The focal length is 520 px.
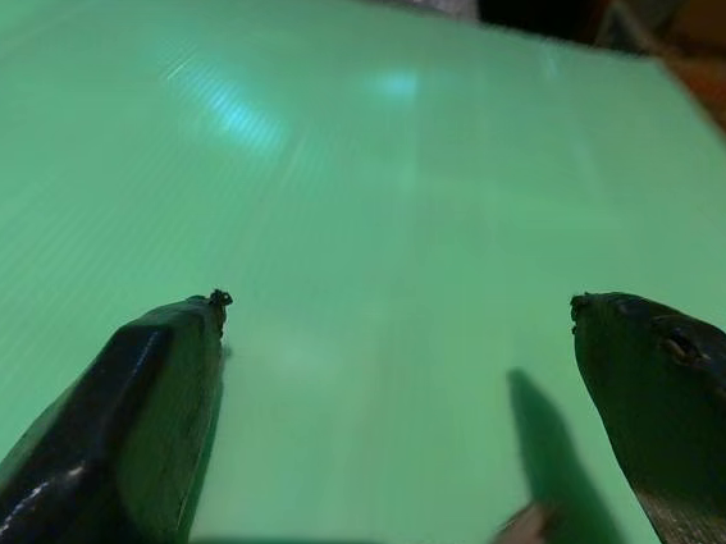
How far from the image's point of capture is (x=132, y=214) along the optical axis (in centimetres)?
14.7

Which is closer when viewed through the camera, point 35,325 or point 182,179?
point 35,325

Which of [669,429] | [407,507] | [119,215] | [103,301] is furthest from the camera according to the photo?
[119,215]

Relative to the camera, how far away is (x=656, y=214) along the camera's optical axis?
20.3 cm

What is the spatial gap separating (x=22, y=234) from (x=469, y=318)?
0.120 meters

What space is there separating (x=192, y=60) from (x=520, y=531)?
0.714 ft

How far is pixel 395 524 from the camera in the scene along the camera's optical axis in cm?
9.9

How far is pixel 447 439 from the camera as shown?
0.370 feet

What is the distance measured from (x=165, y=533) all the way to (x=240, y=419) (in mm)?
35

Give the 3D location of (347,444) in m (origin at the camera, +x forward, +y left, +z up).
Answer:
(0.108, 0.003, -0.036)

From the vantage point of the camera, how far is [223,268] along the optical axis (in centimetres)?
13.9

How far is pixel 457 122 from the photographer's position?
23.0 centimetres

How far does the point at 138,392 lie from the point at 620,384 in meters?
0.077

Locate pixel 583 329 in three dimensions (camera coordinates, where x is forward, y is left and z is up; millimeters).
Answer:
(104, -44, -12)

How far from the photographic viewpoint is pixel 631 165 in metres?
0.230

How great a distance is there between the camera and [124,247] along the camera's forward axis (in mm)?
137

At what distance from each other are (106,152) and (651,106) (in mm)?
285

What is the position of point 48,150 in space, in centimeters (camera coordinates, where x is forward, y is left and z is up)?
(16.0, 9.9, 3.8)

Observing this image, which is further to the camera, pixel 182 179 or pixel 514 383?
pixel 182 179

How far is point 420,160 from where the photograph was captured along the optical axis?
19.9 centimetres

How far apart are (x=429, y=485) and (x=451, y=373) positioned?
0.029 metres

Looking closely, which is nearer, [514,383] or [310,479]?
[310,479]

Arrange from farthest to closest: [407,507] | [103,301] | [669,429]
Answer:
[103,301], [407,507], [669,429]
